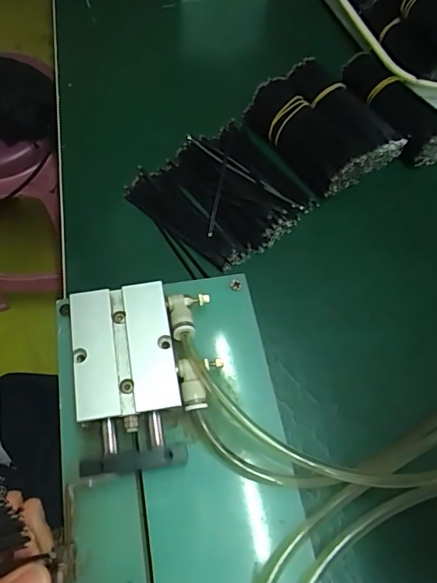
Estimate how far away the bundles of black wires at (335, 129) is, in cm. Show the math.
Edges: (271, 79), (367, 173)
True size ≈ 10.4 cm
Size in the image = sqrt((367 - 271)^2 + (173 - 79)^2) = 134 px
Focal length ≈ 450 px
Depth = focal length * true size / size in the image = 450 * 10.4 / 134 = 34.9 cm
